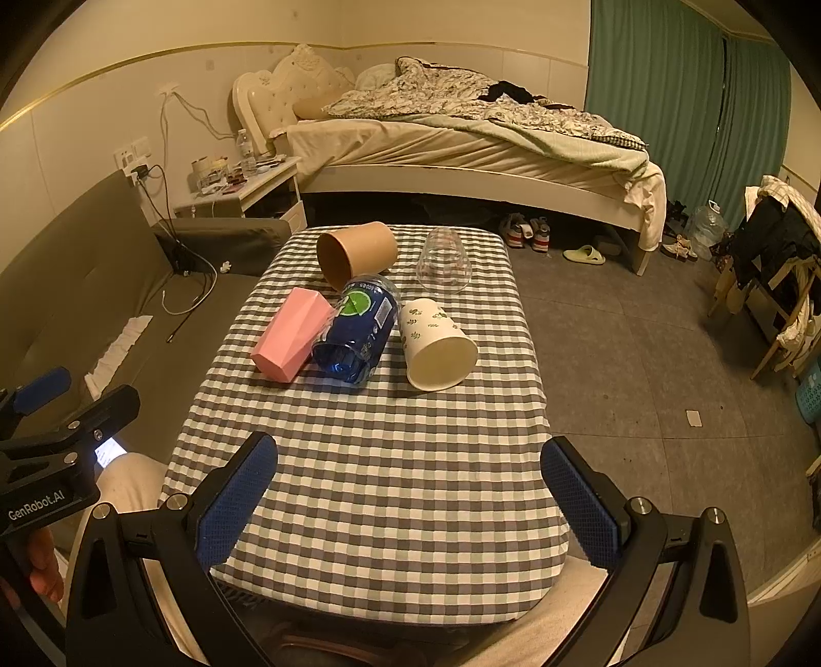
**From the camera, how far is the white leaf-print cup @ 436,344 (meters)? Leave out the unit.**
0.281

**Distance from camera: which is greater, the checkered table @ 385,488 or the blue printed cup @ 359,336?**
blue printed cup

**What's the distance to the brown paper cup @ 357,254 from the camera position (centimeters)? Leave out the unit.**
38.4

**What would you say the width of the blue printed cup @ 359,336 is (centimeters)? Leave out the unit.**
6.0

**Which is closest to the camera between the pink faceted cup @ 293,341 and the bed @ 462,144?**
pink faceted cup

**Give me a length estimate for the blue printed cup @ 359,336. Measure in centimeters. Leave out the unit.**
12.2

